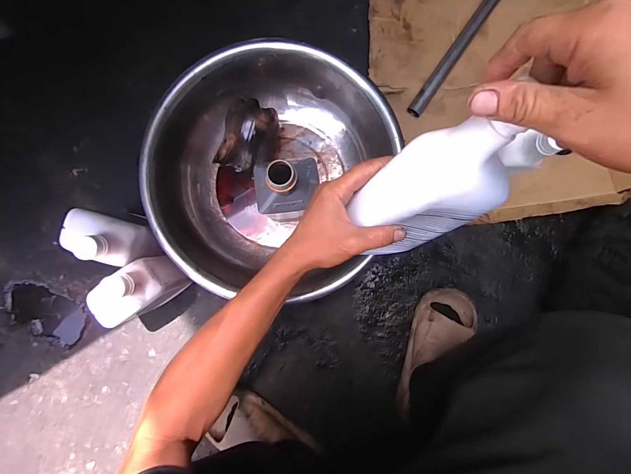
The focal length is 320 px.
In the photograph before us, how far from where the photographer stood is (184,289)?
62.3 cm

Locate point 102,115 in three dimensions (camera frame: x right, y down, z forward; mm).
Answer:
(-462, -262, 702)

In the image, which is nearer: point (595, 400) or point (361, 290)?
point (595, 400)

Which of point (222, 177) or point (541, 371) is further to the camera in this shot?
point (222, 177)

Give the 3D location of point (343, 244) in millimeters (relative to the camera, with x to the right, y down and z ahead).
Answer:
(28, 7, 324)

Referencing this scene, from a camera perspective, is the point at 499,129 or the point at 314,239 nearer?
the point at 499,129

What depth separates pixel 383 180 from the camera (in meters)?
0.310

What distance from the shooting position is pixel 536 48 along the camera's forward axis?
0.177m

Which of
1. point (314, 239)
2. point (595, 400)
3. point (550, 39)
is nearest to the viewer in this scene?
point (550, 39)

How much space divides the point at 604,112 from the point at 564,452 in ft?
0.662

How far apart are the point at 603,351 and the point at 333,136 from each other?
1.722 ft

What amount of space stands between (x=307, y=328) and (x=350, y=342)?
89 mm

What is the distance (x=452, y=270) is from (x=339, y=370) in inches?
11.55

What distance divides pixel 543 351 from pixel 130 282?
17.43 inches

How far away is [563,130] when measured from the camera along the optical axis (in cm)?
17.1

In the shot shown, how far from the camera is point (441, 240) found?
63.2 centimetres

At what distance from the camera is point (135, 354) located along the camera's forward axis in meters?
0.630

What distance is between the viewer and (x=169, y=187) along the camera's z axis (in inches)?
21.10

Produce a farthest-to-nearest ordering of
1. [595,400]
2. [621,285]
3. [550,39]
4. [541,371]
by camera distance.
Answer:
[621,285]
[541,371]
[595,400]
[550,39]

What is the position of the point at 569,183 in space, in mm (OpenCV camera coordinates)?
(460, -97, 586)

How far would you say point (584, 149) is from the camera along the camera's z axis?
0.169 meters

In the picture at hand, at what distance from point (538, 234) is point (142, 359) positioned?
2.665 ft

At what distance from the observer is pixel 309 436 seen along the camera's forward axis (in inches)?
23.34
